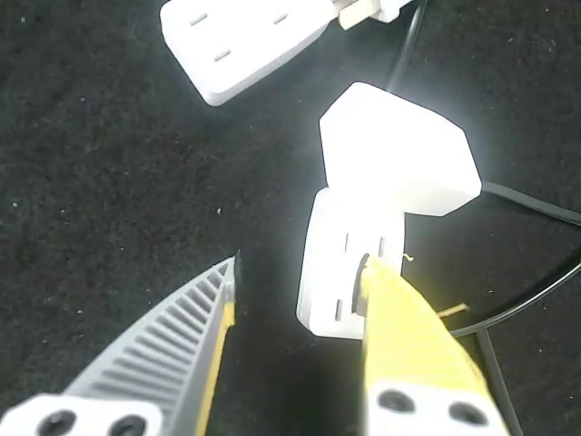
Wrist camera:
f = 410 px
What's nearer the camera in this picture, the point at (80, 166) or the point at (118, 383)?
Options: the point at (118, 383) | the point at (80, 166)
the point at (118, 383)

Please report the distance between the lens and the point at (47, 256).
Options: 0.06 m | 0.14 m | 0.09 m
0.14 m

what depth is the point at (199, 168) at
Options: 0.08 m | 0.15 m
0.15 m

Which one is deeper in the image, the point at (83, 391) or the point at (526, 24)?
Options: the point at (83, 391) | the point at (526, 24)
the point at (526, 24)

How far away from the viewer does the point at (381, 243) sit?
Options: 0.14 m | 0.07 m | 0.02 m | 0.04 m
0.14 m

Any idea how far the point at (199, 168) is from the point at (80, 166)?
Options: 0.01 m | 0.02 m | 0.04 m
0.04 m

